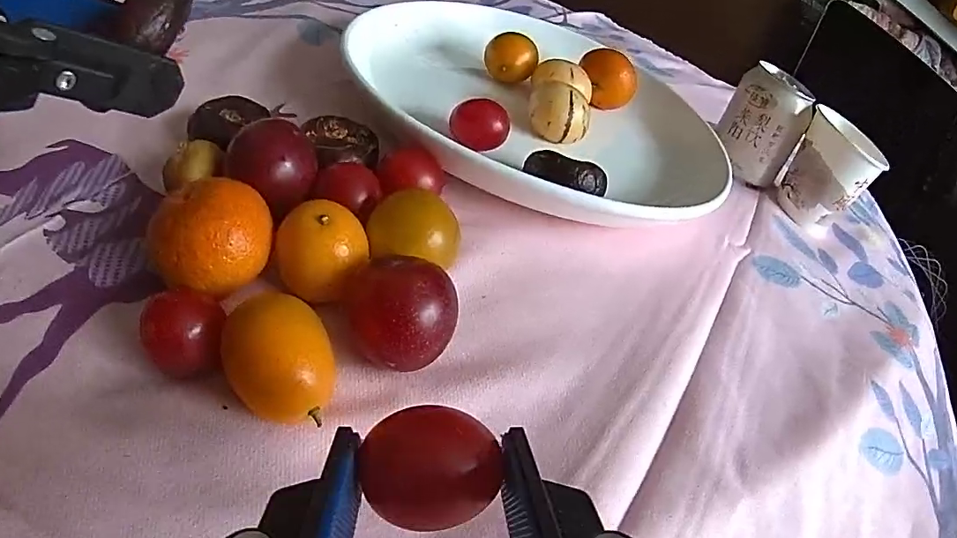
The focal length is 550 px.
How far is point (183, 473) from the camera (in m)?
0.15
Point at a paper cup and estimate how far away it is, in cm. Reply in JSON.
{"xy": [837, 160], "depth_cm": 30.1}
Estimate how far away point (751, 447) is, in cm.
19.6
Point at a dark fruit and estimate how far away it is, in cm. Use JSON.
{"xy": [401, 304], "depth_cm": 17.1}
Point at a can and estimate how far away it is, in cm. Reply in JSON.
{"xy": [769, 113], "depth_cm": 32.8}
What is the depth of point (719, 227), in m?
0.31
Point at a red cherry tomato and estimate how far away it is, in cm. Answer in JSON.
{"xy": [480, 125], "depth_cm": 26.8}
